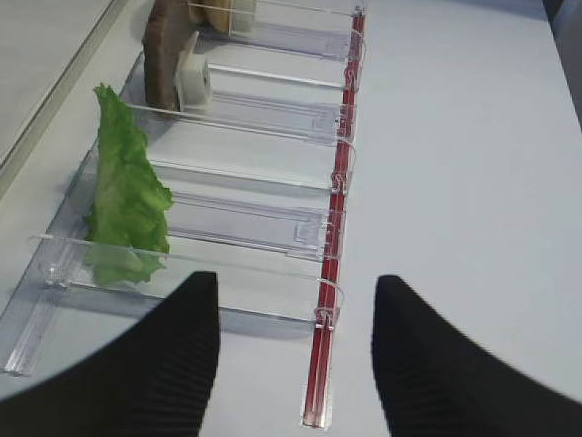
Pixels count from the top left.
In terms of distance to the camera, between the spot at pixel (77, 107) and the spot at pixel (108, 180) the larger belongs to the spot at pixel (77, 107).
The spot at pixel (342, 259) and the spot at pixel (329, 56) differ in depth, and the closer of them is the spot at pixel (342, 259).
The direct distance between the spot at pixel (380, 311) and the spot at pixel (342, 259) works out to 216 millimeters.
